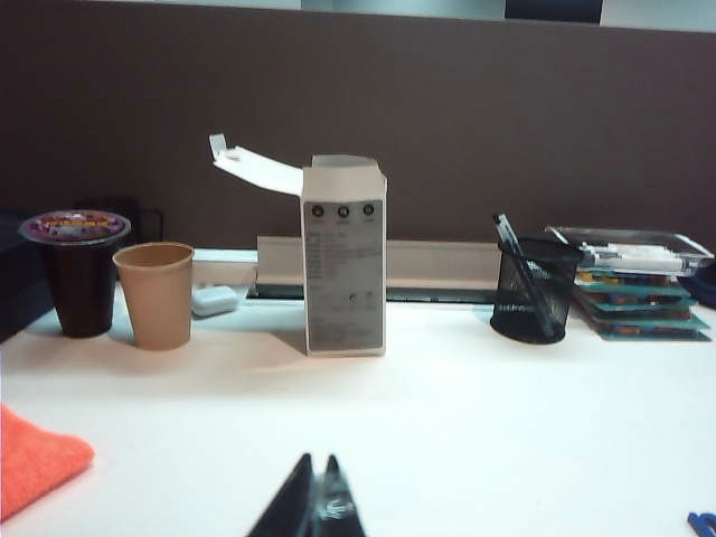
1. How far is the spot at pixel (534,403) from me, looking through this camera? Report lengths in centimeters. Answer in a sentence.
From where the picture was taken, the spot at pixel (534,403) is about 45.0 centimeters away.
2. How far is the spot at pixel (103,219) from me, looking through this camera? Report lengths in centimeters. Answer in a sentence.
From where the picture was taken, the spot at pixel (103,219) is about 52.7 centimeters away.
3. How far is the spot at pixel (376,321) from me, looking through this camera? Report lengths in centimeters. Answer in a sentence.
From where the picture was taken, the spot at pixel (376,321) is about 50.1 centimeters away.
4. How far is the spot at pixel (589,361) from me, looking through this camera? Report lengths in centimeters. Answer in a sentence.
From where the picture was taken, the spot at pixel (589,361) is about 52.2 centimeters away.
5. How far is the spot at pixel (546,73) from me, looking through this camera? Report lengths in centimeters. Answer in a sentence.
From where the picture was taken, the spot at pixel (546,73) is about 66.8 centimeters away.
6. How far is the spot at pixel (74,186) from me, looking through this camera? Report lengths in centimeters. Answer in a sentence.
From where the picture was taken, the spot at pixel (74,186) is about 70.0 centimeters away.
